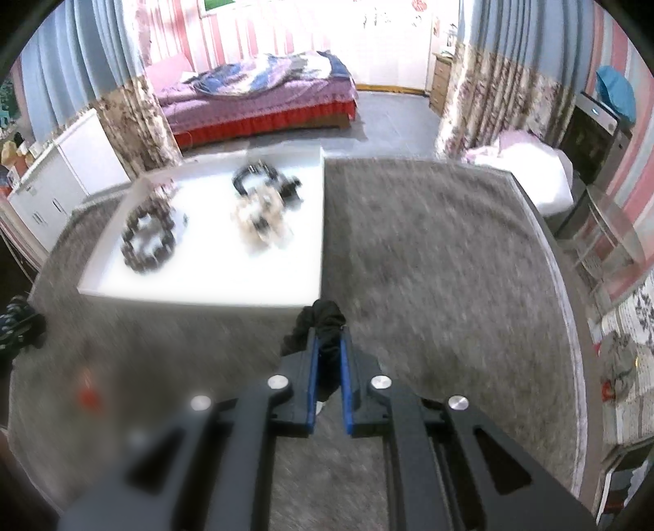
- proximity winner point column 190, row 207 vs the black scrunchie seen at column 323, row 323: black scrunchie seen at column 323, row 323
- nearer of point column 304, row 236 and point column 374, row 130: point column 304, row 236
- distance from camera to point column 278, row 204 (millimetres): 273
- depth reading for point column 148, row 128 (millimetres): 1056
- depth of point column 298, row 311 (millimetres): 212
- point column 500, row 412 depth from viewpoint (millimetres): 166
